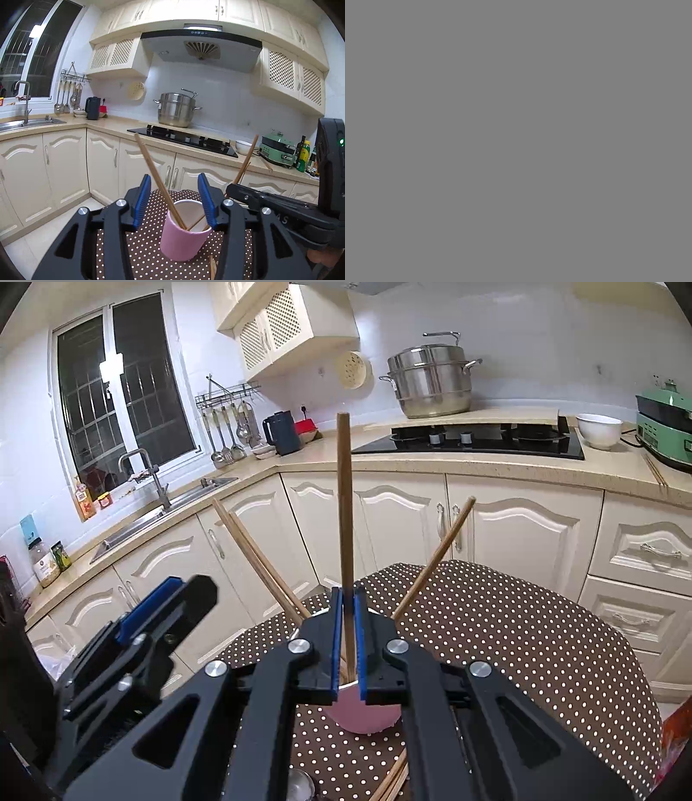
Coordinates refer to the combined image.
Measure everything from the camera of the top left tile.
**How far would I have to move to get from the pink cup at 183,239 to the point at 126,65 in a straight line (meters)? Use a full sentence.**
The straight-line distance between the pink cup at 183,239 and the point at 126,65 is 1.337 m.

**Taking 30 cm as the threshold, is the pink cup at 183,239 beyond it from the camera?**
no

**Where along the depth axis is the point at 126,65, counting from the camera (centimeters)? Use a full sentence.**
The distance from the camera to the point at 126,65 is 104.4 cm.

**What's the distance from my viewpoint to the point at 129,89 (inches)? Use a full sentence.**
The depth of the point at 129,89 is 54.9 in.

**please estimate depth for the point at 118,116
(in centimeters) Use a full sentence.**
From the lens, the point at 118,116 is about 152.5 cm away.

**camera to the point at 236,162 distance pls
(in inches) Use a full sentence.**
The z-distance from the camera to the point at 236,162 is 25.8 in.

